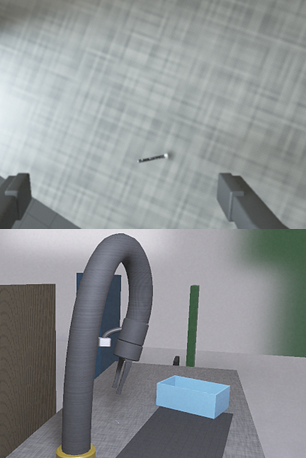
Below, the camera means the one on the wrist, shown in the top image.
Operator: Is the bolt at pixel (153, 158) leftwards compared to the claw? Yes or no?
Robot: no
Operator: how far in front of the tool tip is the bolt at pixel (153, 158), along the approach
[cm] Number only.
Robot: 8.9
